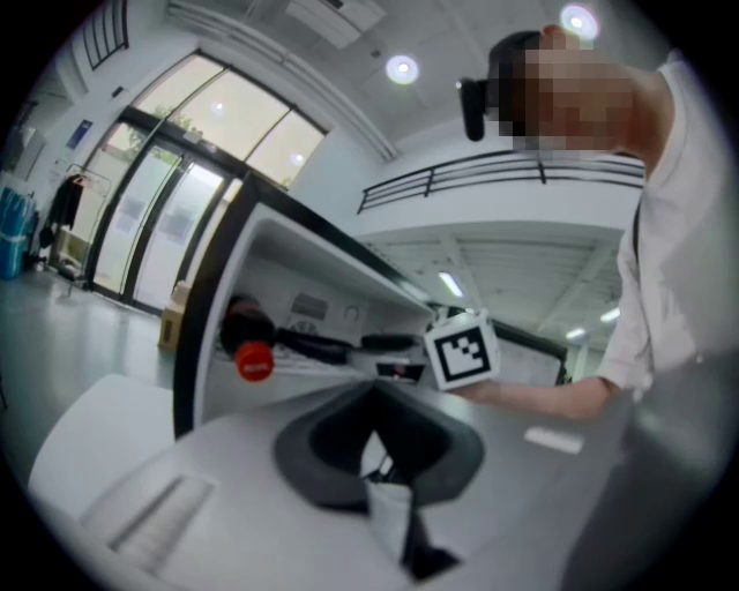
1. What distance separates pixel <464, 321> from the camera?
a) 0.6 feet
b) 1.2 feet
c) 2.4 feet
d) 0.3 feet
a
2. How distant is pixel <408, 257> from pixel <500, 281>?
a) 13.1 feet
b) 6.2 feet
b
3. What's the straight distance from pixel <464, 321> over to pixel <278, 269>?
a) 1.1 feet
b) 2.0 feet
a
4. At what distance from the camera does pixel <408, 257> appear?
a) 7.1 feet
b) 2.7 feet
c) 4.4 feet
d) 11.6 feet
d
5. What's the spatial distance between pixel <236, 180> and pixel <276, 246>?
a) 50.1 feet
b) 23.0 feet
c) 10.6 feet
c
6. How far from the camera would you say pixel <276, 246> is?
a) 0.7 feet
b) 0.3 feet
a
